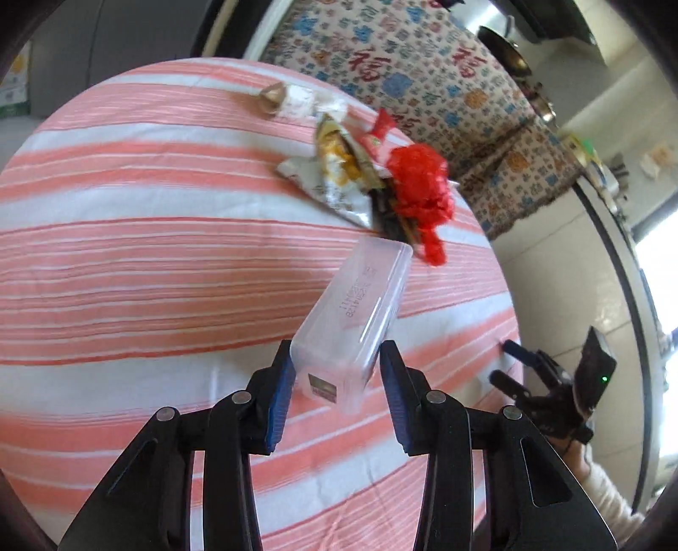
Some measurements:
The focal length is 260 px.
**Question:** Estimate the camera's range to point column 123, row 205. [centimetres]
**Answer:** 11.8

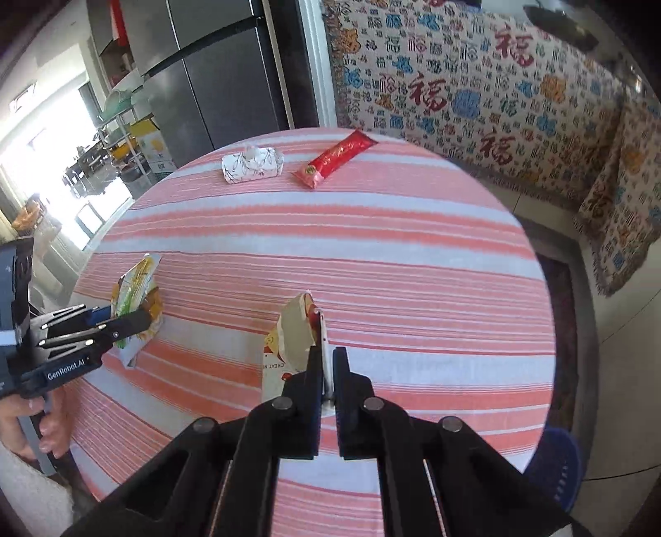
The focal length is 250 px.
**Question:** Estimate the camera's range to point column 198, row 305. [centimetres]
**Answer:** 21.5

